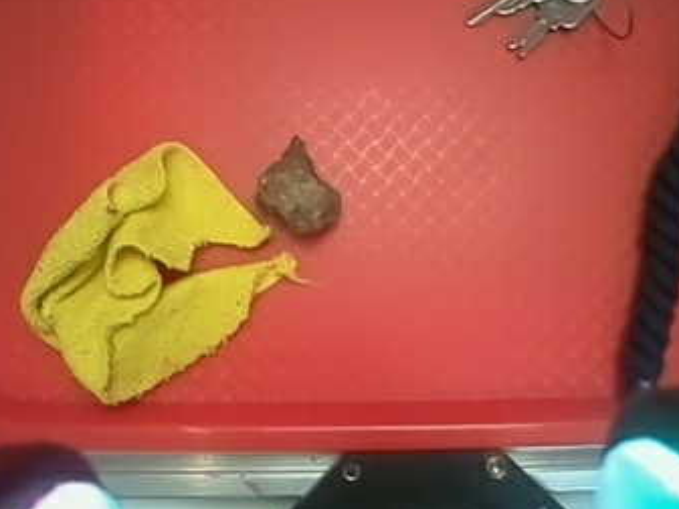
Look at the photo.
Relative to the camera, point x=538, y=225 sits at a depth of 29.4 cm.
The z-distance from the camera to point x=265, y=51 is 30.3 cm.
A string stretched from point x=289, y=75 to point x=128, y=249 would measure 10.5 cm.
The z-distance from the camera to point x=199, y=348 is 28.6 cm.
The range from the camera to point x=239, y=154 is 29.9 cm.
The distance from point x=199, y=348 to point x=538, y=225 is 15.8 cm.
